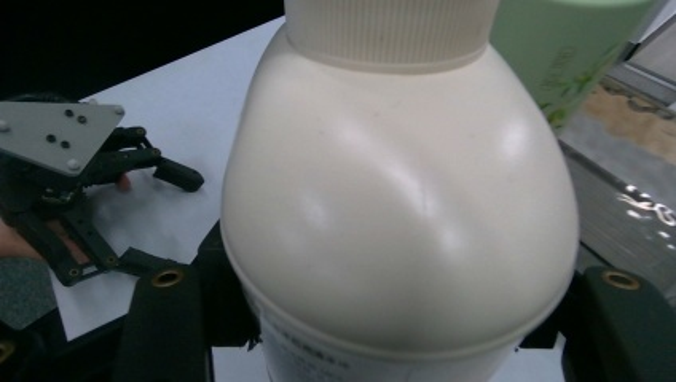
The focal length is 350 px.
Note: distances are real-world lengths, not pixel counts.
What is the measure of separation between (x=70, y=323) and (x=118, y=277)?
1.72 inches

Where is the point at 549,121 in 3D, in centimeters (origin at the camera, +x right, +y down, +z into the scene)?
(12.6, -4.1, 20.6)

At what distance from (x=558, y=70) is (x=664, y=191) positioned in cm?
20.8

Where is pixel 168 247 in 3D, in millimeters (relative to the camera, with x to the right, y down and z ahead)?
(-146, 49, 297)

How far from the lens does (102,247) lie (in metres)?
0.242

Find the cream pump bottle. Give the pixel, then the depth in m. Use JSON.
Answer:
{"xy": [399, 209], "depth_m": 0.053}

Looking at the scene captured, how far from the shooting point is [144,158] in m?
0.290

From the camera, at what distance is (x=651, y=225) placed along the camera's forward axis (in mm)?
288

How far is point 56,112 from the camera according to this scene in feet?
0.678

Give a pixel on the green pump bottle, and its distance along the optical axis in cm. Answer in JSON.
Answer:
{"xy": [576, 54], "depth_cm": 16.8}

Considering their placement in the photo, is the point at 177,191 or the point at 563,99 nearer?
the point at 563,99

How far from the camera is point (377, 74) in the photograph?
6.2cm

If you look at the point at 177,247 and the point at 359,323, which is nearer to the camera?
the point at 359,323

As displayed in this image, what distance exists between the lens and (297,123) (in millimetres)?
61

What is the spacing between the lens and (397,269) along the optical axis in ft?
0.169

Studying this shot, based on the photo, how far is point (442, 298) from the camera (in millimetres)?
51

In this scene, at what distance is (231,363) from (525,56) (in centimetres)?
26.6

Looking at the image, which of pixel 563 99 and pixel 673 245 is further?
pixel 673 245

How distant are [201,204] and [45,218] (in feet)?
0.375
